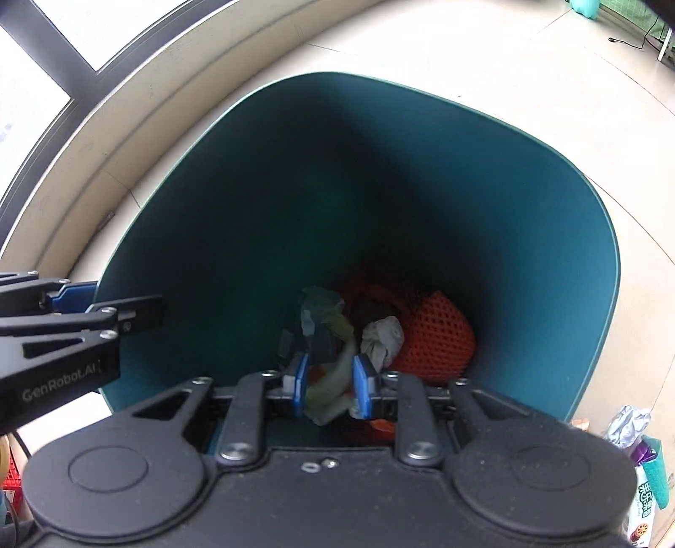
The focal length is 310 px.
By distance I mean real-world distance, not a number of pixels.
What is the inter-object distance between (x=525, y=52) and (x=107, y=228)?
43.71 inches

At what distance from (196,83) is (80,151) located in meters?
0.315

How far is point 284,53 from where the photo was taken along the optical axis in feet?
2.165

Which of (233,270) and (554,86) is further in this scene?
(554,86)

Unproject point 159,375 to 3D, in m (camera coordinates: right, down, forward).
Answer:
(-0.119, 0.060, 0.185)

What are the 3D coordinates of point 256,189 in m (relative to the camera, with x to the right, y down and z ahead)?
(-0.059, -0.074, 0.225)

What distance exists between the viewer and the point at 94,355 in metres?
0.095

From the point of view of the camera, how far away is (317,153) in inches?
8.83

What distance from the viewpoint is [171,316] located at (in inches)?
8.38

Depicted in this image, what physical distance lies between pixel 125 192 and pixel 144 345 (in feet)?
2.141

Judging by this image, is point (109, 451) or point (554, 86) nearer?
point (109, 451)

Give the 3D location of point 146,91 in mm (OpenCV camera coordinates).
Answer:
(-418, -436, 507)

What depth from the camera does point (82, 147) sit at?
473 mm

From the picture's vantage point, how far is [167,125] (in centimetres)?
60.3

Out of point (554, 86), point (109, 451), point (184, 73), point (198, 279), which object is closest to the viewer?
point (109, 451)

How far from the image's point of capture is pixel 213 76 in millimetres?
594

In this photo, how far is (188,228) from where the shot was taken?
19.9 centimetres

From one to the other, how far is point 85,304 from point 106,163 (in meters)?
0.623

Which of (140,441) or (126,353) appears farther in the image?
(126,353)

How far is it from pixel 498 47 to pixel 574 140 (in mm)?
336

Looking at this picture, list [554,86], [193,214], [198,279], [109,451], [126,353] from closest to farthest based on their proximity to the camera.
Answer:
[109,451] → [126,353] → [193,214] → [198,279] → [554,86]

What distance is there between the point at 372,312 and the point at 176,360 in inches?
8.94

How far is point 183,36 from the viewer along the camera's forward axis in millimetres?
471
